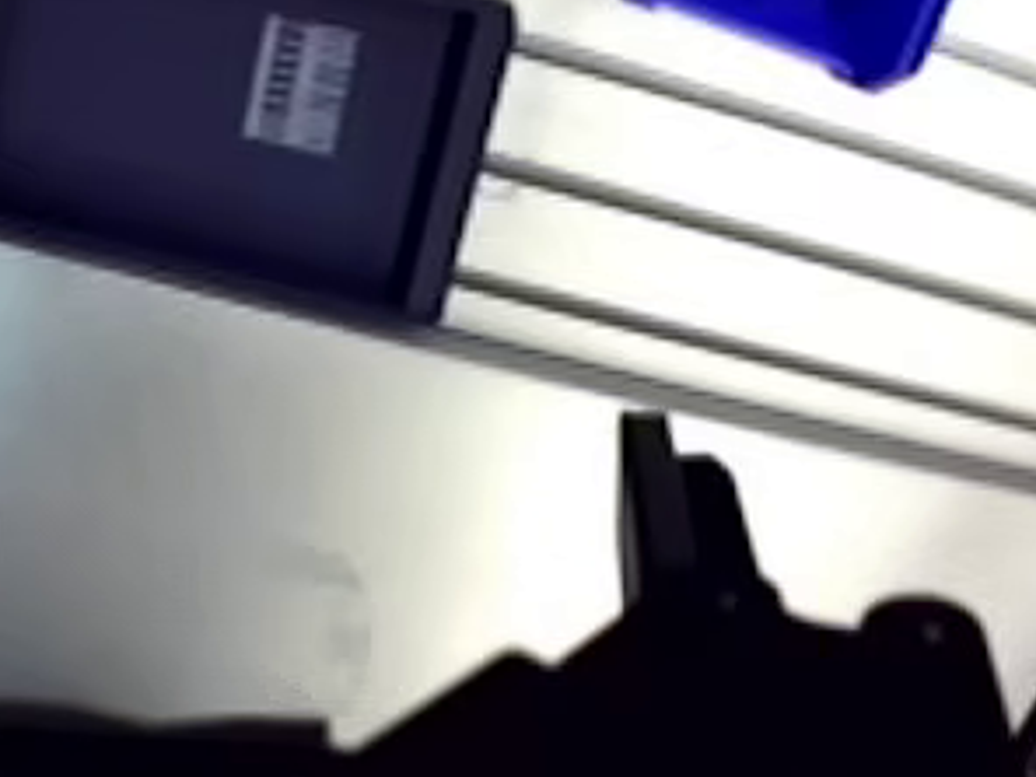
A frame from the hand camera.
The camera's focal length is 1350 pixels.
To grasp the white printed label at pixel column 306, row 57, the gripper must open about 4 cm.
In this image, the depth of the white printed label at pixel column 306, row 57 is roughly 51 cm.
